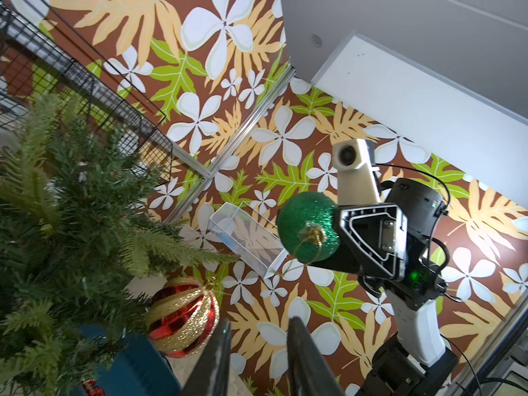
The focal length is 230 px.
Approaching the green glitter ball at column 305, row 218 to sweep it over to the red-and-gold ball at column 185, row 312: come at it from the left or right, in camera terms?
a. left
b. right
b. right

Spin the picture half a turn in its own plane. Which side of the green glitter ball at column 305, row 218 is the red-and-gold ball at column 185, row 312 on then, right or left?
a. right
b. left
a. right

